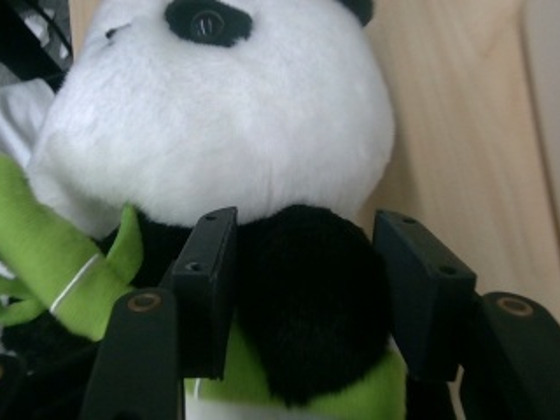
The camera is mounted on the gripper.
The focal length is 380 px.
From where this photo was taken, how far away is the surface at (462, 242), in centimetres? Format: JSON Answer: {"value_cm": 18.8}
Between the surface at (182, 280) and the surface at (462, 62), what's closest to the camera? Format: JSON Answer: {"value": "surface at (182, 280)"}
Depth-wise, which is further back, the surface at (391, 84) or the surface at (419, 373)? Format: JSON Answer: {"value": "surface at (391, 84)"}
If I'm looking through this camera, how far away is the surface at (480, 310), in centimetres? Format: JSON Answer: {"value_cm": 6.8}
